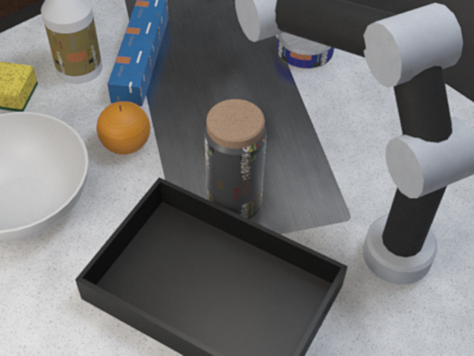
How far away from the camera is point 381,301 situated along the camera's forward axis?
2.587ft

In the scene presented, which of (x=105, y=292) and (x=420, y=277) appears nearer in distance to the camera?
(x=105, y=292)

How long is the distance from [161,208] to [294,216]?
0.538ft

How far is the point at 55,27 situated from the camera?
0.920 metres

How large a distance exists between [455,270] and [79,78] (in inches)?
22.26

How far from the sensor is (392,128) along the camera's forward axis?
953 millimetres

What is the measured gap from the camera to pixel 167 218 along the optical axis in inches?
33.52

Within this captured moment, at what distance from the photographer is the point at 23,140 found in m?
0.891

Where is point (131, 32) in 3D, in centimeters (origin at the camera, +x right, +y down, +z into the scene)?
(-15.2, -21.0, 101.1)

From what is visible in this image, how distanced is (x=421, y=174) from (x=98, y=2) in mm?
667

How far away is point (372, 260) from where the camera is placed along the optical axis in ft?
2.611

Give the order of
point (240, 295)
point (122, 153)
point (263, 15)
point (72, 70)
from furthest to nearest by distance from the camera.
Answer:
point (72, 70) → point (122, 153) → point (240, 295) → point (263, 15)

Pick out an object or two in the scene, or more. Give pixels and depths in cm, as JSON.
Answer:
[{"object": "jar", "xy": [235, 156], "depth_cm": 74.8}]

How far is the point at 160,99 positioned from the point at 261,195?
0.231 metres

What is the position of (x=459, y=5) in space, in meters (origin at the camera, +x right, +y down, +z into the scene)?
(0.384, -0.297, 1.209)

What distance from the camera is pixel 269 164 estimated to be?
0.910 metres

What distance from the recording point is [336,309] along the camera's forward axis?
0.781m

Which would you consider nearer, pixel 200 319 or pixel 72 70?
pixel 200 319
